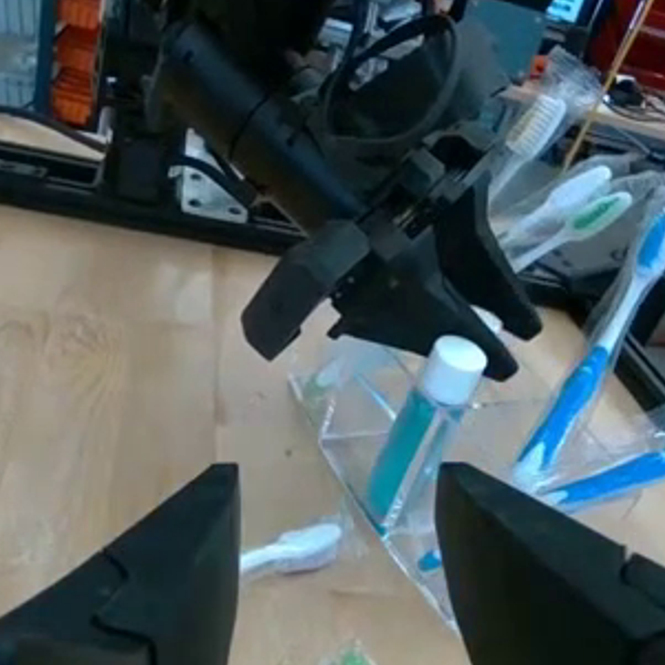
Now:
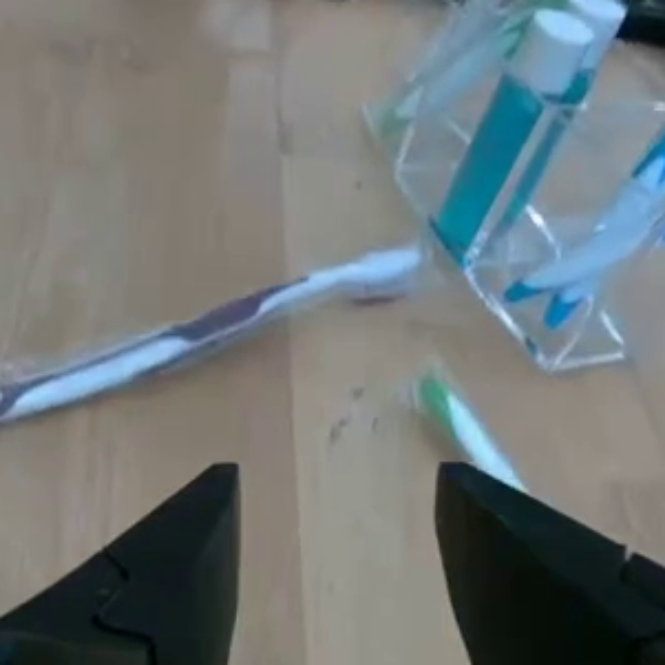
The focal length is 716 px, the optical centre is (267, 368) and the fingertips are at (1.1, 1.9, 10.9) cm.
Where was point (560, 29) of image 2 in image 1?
[452, 360]
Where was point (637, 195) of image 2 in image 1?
[524, 476]
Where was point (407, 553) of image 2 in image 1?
out of view
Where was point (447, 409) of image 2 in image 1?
out of view
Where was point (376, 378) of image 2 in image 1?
[301, 654]
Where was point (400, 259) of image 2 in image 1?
[322, 534]
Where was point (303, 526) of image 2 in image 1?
out of view
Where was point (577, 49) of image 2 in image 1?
[463, 374]
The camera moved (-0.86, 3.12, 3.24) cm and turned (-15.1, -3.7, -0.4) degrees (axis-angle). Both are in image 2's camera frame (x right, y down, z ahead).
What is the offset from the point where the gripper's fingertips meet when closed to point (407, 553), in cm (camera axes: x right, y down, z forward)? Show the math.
In image 1: out of view, so can't triangulate
Depth by eye ≈ 21.3 cm
Right of the camera = (x − centre x) × depth / focal length = (407 − 267) × 21.3 / 716 = 4.2 cm
Down from the camera = (y − centre y) × depth / focal length = (553 − 368) × 21.3 / 716 = 5.5 cm
From the fingertips = (right, down, depth) − fingertips = (4.2, 5.5, 21.3) − (1.1, 1.9, 10.9) = (3.1, 3.6, 10.4) cm
Between the fingers? no
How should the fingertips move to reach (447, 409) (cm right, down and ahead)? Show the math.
In image 1: out of view, so can't triangulate
Depth by eye ≈ 23.7 cm
Right of the camera = (x − centre x) × depth / focal length = (447 − 267) × 23.7 / 716 = 6.0 cm
Down from the camera = (y − centre y) × depth / focal length = (409 − 368) × 23.7 / 716 = 1.4 cm
From the fingertips = (right, down, depth) − fingertips = (6.0, 1.4, 23.7) − (1.1, 1.9, 10.9) = (4.9, -0.5, 12.8) cm
Between the fingers? no
